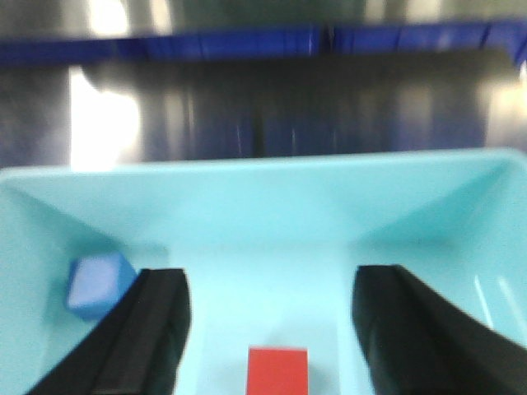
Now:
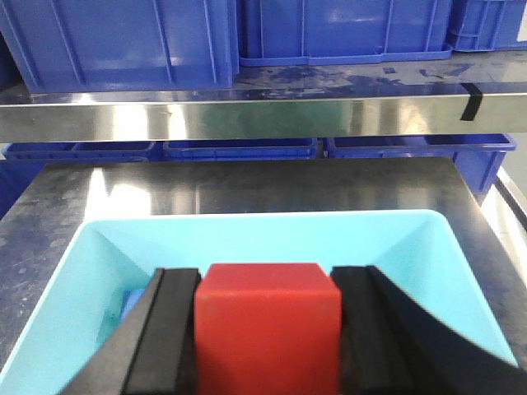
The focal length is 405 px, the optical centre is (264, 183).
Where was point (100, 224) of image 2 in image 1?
[23, 180]
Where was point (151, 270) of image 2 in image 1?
[112, 230]
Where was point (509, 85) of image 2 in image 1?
out of view
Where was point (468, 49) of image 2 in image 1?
out of view
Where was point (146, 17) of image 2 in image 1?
out of view
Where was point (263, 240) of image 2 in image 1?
[263, 195]
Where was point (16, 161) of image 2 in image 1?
out of view
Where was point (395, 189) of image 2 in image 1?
[431, 96]
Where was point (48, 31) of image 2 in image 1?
out of view
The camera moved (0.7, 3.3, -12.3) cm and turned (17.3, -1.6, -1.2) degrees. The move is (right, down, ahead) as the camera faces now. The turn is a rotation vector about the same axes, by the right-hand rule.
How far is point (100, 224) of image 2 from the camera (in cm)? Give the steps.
Same point in image 1: (23, 180)
Lens distortion: small
Without the rotation = (23, 180) rotated by (-17.3, 1.6, 1.2) degrees = (27, 300)
Shift in y = 300 − 224 = 76 px
Pixels from centre = 300 − 183 = 117 px
Depth = (focal length × move down − pixels from centre × move ahead) ÷ shift = (405 × 3.3 − 117 × (-12.3)) ÷ 76 = (1336.5 − (-1439.1)) ÷ 76 = 2775.6 ÷ 76 = 36.5 cm
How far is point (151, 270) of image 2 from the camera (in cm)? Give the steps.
Same point in image 1: (112, 230)
Lens distortion: small
Without the rotation = (112, 230) rotated by (-17.3, 1.6, 1.2) degrees = (110, 358)
Shift in y = 358 − 270 = 88 px
Pixels from centre = 358 − 183 = 175 px
Depth = (focal length × move down − pixels from centre × move ahead) ÷ shift = (405 × 3.3 − 175 × (-12.3)) ÷ 88 = (1336.5 − (-2152.5)) ÷ 88 = 3489 ÷ 88 = 39.6 cm
